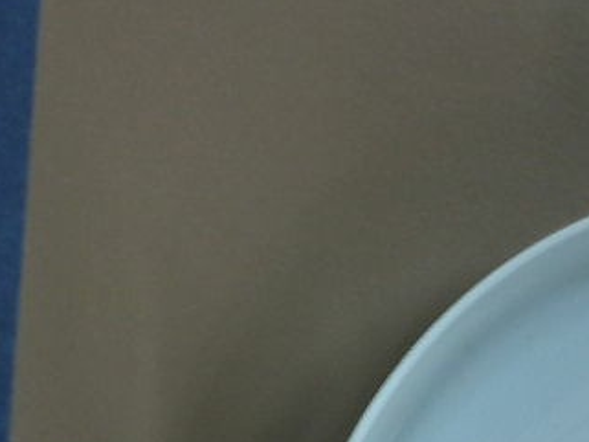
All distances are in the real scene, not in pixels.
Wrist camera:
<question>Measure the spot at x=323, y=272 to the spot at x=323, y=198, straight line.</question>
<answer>0.014 metres</answer>
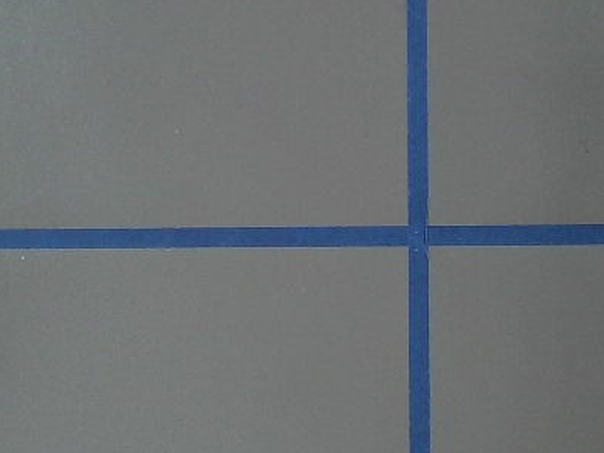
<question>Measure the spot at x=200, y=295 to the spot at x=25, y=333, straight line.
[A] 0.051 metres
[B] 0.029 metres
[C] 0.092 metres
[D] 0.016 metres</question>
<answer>C</answer>
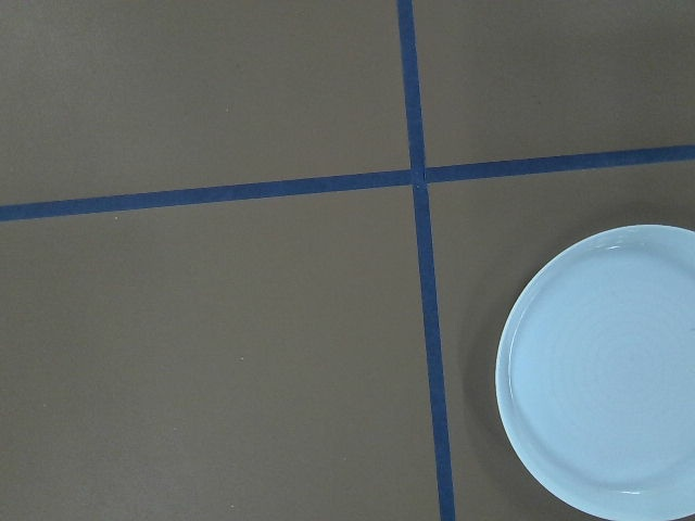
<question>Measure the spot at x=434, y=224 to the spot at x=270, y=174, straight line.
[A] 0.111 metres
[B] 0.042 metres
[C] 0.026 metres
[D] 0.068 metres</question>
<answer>A</answer>
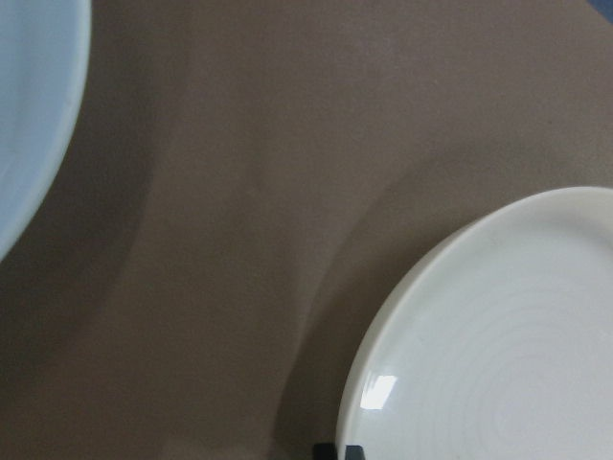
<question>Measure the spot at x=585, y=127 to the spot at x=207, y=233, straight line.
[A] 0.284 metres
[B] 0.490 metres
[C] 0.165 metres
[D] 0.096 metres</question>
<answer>C</answer>
